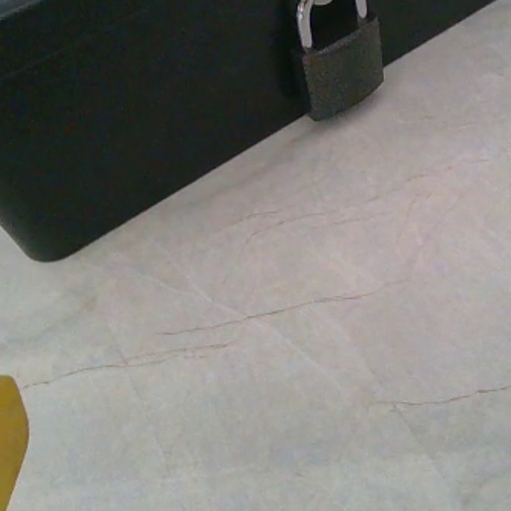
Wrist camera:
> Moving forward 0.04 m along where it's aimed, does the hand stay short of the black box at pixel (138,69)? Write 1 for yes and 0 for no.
1
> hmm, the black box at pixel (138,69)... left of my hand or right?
left
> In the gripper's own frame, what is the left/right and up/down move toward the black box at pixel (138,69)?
left by 5.1 cm, up by 2.5 cm
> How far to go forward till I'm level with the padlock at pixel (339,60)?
approx. 12.8 cm
